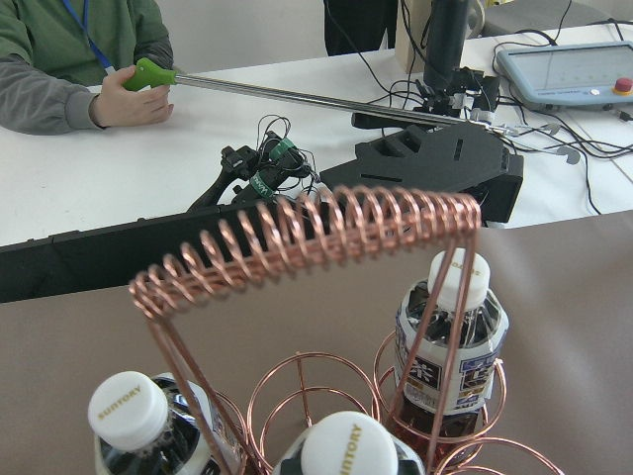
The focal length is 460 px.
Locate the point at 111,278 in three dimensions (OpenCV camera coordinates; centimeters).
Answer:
(-24.7, 4.6, 55.3)

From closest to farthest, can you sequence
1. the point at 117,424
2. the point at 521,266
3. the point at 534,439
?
the point at 117,424 → the point at 534,439 → the point at 521,266

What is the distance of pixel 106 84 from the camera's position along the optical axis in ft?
2.89

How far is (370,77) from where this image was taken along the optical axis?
1.00 meters

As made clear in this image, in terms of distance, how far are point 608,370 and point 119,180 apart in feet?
2.50

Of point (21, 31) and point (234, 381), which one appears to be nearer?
point (234, 381)

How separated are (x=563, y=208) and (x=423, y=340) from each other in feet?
1.87

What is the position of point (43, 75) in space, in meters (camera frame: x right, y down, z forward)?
(-0.554, -0.333, 0.927)

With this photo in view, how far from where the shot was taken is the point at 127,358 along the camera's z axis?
1.489ft

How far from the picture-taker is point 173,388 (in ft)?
0.78

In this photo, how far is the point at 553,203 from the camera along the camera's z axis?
722 mm

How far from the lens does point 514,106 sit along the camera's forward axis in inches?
35.58

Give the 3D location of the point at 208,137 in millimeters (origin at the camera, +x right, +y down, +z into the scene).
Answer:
(-210, -199, 887)

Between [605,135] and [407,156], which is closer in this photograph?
[407,156]

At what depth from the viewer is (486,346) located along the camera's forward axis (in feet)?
0.82

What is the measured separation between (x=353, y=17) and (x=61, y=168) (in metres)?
0.85

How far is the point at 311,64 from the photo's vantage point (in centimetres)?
105.6

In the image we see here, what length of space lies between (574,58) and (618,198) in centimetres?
40.0

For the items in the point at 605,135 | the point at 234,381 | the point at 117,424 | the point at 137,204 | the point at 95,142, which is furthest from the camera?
the point at 95,142

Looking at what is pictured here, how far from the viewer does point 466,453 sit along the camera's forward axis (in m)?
0.35

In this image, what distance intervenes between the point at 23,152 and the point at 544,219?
0.94 metres

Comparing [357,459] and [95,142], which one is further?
[95,142]

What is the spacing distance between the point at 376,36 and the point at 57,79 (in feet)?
2.78
